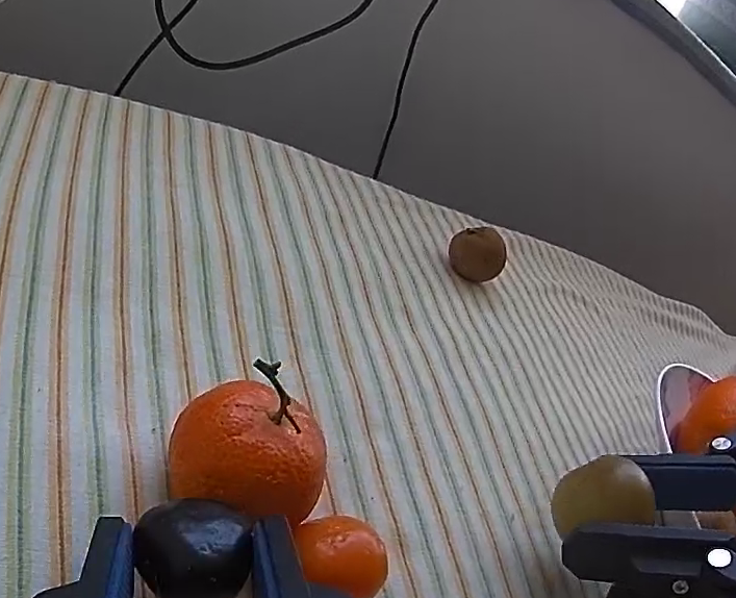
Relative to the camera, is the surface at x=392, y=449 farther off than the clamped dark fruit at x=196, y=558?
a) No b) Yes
b) Yes
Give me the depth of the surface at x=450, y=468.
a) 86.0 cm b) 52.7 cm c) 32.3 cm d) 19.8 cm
d) 19.8 cm
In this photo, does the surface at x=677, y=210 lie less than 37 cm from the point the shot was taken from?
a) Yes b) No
b) No
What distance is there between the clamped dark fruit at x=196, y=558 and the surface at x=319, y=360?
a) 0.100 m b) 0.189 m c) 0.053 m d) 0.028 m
a) 0.100 m
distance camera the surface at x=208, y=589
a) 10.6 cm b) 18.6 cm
a) 10.6 cm
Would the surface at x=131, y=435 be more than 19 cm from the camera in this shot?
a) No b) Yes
a) No
